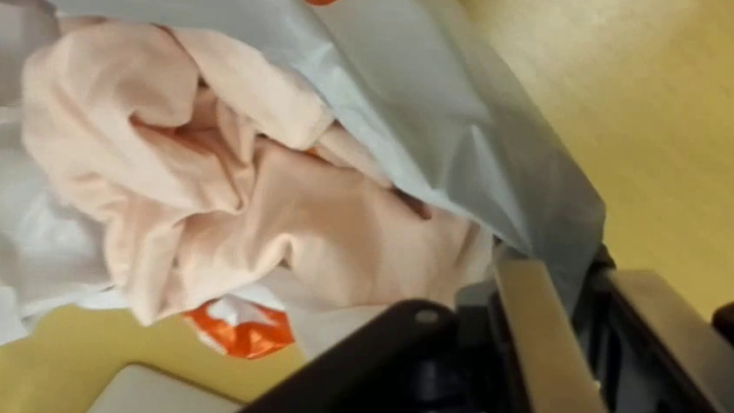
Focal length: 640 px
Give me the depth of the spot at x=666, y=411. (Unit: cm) 10.1cm.
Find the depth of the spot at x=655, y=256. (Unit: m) 0.429m.
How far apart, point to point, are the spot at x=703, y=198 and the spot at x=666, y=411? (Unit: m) 0.339m.
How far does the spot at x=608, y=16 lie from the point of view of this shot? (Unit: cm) 32.5cm.
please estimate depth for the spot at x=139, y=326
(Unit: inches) 21.4in.
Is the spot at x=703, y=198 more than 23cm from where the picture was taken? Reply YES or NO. YES.
